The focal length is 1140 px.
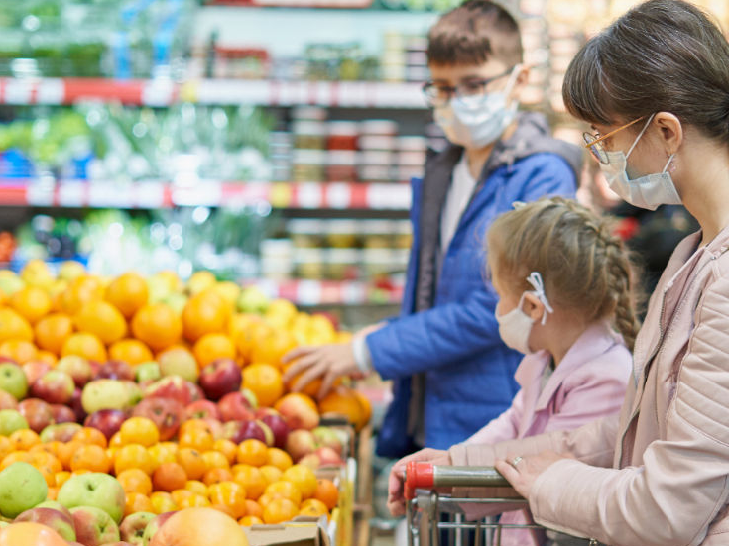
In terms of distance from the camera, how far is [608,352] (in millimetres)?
2138

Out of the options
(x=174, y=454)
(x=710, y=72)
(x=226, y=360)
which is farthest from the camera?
(x=226, y=360)

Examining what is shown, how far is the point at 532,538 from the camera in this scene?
2.10m

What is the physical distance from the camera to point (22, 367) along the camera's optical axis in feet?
9.33

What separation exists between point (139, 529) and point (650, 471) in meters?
0.96

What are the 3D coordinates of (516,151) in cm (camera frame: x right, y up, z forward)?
(37, 30, 280)

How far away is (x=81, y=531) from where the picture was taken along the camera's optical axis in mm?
1883

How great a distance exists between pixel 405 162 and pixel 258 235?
763 millimetres

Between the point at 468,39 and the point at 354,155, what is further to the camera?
the point at 354,155

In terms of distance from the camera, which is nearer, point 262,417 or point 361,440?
point 262,417

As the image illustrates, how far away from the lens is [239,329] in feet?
10.2

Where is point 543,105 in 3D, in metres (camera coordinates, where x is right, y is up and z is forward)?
(0.87, 0.82, 5.55)

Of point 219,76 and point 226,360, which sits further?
point 219,76

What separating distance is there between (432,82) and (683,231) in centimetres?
248

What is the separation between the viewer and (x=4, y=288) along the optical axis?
3322 mm

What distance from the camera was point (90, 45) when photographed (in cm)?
537

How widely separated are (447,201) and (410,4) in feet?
9.73

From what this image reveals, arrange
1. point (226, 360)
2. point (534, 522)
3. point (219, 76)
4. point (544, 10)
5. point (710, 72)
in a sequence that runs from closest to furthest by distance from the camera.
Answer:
point (710, 72) → point (534, 522) → point (226, 360) → point (219, 76) → point (544, 10)

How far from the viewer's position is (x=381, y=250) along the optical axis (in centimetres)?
543

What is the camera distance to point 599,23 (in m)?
6.22

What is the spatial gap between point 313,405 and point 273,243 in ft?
8.18

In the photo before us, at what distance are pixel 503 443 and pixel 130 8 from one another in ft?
13.3

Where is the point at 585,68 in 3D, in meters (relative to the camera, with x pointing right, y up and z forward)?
(0.31, 0.29, 1.60)
